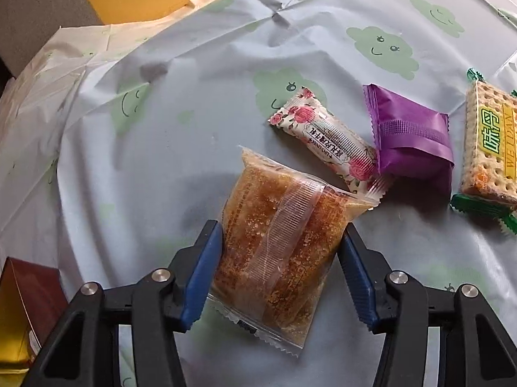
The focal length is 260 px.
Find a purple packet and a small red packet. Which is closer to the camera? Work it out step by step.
Purple packet: pixel (413, 144), depth: about 11.1 cm
Small red packet: pixel (302, 116), depth: about 14.8 cm
Depths: 11.1 < 14.8
Closer: purple packet
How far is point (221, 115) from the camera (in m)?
0.170
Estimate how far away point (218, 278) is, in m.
0.106
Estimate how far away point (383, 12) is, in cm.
19.8
